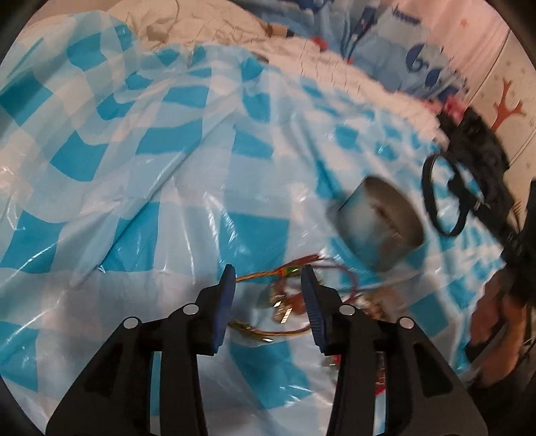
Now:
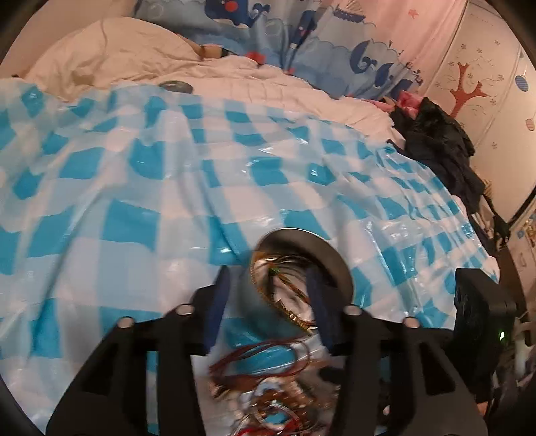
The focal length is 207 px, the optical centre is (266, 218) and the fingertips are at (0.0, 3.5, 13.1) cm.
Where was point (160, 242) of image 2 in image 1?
[276, 169]
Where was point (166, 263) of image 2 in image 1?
[283, 185]
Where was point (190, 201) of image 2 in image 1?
[297, 144]
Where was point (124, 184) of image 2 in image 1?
[244, 117]
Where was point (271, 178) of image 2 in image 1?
[351, 144]
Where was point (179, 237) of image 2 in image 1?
[289, 169]
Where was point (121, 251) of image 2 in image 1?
[250, 166]
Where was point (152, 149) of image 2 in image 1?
[256, 98]
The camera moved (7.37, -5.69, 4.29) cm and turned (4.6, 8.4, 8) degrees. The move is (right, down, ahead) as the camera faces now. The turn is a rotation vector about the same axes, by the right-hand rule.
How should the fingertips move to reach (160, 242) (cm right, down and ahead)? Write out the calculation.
In image 1: (276, 169)
Lens distortion: too large to triangulate
Depth ≈ 17.6 cm
Right of the camera ≈ -9.9 cm
Down from the camera ≈ 2.2 cm
From the fingertips = (right, down, depth) - fingertips = (-9.9, 2.2, 17.6) - (0.0, 3.5, 13.1) = (-9.9, -1.3, 4.5) cm
If I closed now, would that point be between the fingertips? no
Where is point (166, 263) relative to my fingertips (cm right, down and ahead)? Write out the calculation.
In image 1: (283, 185)
Lens distortion: too large to triangulate
Depth ≈ 16.2 cm
Right of the camera ≈ -8.6 cm
Down from the camera ≈ 3.9 cm
From the fingertips = (right, down, depth) - fingertips = (-8.6, 3.9, 16.2) - (0.0, 3.5, 13.1) = (-8.6, 0.4, 3.1) cm
If I closed now, would that point be between the fingertips? no
